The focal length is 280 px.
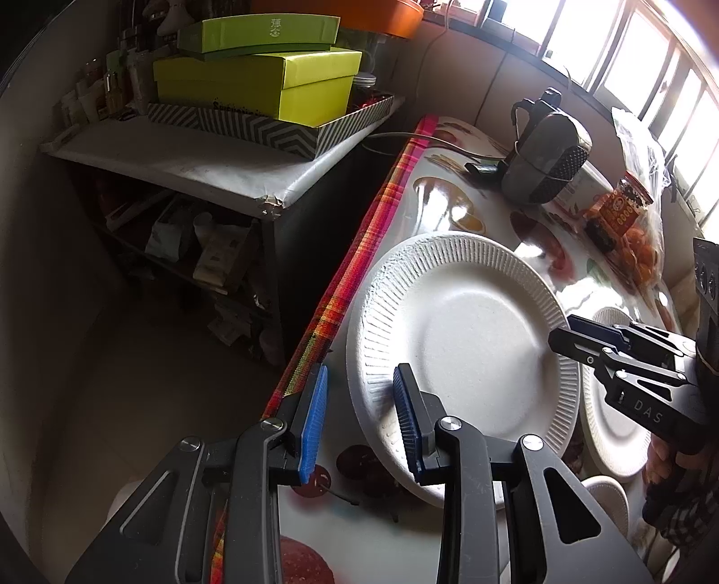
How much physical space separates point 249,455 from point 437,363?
0.364 ft

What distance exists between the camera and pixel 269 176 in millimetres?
220

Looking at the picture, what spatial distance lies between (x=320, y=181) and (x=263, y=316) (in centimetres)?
24.9

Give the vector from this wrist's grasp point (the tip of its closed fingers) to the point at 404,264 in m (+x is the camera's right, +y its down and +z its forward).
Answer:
(0.027, -0.056, 0.028)

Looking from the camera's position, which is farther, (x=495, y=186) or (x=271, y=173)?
(x=495, y=186)

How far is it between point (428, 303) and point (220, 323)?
0.688m

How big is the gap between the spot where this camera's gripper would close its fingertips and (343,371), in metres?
0.012

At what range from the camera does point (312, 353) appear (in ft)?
0.468

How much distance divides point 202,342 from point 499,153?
86.9 centimetres

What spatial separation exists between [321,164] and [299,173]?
0.103 ft

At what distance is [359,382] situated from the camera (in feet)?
0.380

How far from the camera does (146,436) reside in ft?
1.773

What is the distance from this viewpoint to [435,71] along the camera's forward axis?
40.2 cm

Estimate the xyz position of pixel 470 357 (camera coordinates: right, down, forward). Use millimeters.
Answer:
(66, 33, 151)

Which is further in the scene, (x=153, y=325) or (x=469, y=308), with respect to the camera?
(x=153, y=325)

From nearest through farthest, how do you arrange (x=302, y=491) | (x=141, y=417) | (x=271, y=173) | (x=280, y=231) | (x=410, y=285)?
(x=302, y=491) < (x=410, y=285) < (x=271, y=173) < (x=280, y=231) < (x=141, y=417)

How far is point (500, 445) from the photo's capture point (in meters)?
0.068

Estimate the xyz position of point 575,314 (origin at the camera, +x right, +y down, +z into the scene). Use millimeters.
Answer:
(209, 12, 204)

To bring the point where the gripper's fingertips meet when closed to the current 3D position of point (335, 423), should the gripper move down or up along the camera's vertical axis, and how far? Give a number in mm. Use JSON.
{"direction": "down", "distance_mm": 24}

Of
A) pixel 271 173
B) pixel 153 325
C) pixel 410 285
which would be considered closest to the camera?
pixel 410 285

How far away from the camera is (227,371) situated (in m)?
0.701

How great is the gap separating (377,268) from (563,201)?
0.384 metres

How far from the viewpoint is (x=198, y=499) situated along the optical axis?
0.048 m

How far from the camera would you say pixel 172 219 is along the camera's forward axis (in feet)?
1.416

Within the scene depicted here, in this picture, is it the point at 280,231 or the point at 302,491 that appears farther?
the point at 280,231

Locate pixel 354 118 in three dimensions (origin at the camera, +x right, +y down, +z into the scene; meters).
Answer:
(-0.003, -0.210, 0.267)

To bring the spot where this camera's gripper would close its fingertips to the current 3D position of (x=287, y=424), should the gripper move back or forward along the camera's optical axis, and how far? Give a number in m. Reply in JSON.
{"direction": "back", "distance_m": 0.053}
